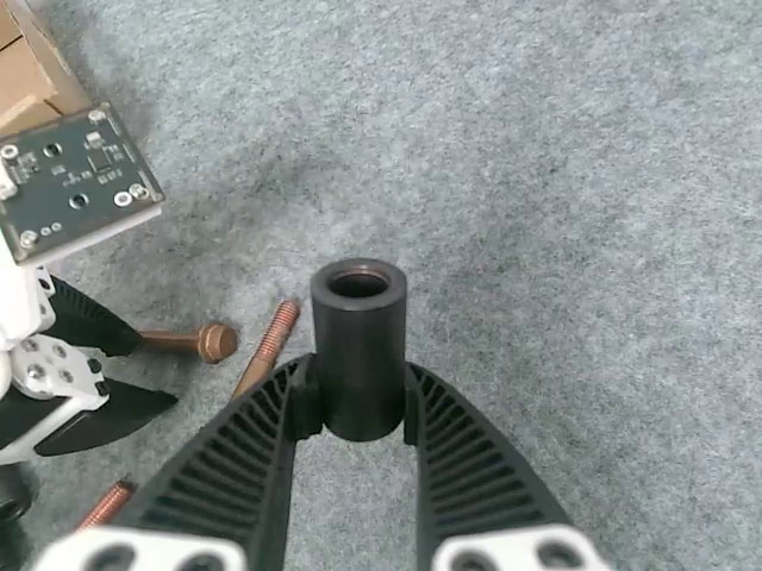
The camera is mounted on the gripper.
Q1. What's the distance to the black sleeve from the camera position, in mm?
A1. 108 millimeters

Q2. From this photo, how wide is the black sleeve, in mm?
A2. 20 millimeters

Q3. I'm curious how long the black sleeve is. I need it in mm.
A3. 43 millimeters

